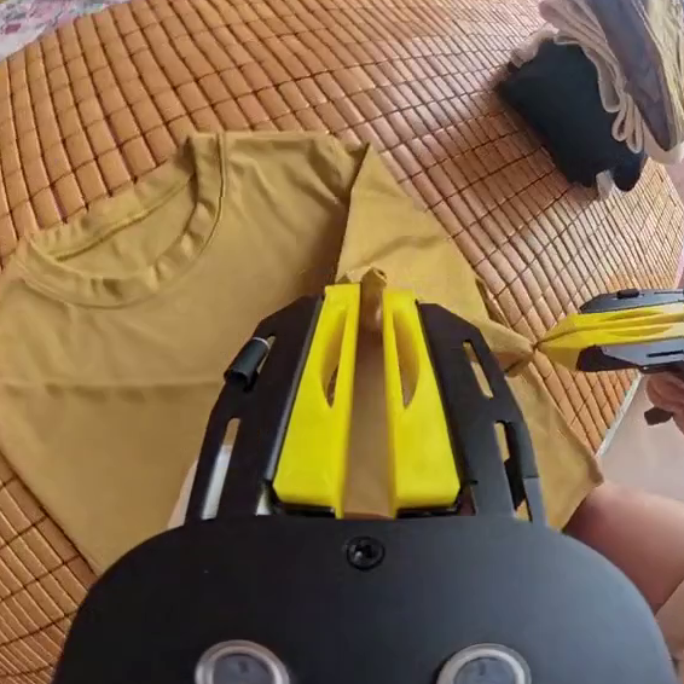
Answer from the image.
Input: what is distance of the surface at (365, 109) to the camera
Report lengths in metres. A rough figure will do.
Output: ~0.32 metres
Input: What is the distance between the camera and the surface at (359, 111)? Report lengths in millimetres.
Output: ~317 millimetres
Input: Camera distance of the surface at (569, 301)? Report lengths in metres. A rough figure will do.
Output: ~0.38 metres
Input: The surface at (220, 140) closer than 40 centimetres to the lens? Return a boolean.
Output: True
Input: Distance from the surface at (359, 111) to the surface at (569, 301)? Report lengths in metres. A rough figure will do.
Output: ~0.36 metres
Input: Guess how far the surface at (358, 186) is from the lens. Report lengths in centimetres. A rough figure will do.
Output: ~30 centimetres
